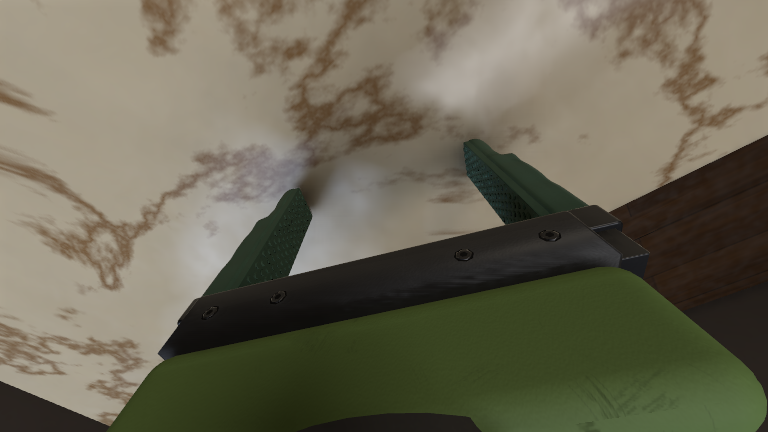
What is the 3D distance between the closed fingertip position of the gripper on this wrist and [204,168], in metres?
0.122

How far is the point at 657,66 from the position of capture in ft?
0.492

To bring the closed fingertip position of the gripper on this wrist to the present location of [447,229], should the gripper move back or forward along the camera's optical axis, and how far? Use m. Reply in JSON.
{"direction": "forward", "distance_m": 0.021}

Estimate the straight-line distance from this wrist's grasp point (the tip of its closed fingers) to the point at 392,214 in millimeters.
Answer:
28

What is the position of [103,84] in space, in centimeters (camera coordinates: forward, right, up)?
(16.1, -16.6, 7.8)

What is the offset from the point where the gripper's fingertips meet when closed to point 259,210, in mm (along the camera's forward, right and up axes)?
(17, -91, -19)

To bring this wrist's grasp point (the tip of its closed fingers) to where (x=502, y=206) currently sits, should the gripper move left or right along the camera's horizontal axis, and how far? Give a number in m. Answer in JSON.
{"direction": "right", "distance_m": 0.055}

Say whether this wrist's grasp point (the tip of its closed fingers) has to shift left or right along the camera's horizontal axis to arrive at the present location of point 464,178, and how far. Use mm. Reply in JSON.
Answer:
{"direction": "right", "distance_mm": 55}

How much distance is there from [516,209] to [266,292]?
9.6cm

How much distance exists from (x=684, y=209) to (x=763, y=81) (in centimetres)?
124.2

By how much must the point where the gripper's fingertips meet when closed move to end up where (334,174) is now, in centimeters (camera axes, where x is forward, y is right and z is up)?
(0.2, -3.3, 0.5)

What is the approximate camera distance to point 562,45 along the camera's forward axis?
146 mm

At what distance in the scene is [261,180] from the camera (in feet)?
0.621

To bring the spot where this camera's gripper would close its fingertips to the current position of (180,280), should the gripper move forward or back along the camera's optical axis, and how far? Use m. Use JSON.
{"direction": "forward", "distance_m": 0.054}

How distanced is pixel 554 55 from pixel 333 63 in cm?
12.1

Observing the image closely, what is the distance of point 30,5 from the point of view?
143 millimetres

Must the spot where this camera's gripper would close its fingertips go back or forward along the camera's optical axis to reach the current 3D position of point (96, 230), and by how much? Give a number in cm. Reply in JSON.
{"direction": "forward", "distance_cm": 3.0}

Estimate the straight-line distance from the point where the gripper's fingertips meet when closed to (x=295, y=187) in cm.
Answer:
6.2

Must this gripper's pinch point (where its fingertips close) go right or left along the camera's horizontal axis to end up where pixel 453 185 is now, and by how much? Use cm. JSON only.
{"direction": "right", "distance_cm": 4.8}

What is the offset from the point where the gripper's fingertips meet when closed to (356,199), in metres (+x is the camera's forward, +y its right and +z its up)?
(0.011, -0.019, -0.011)
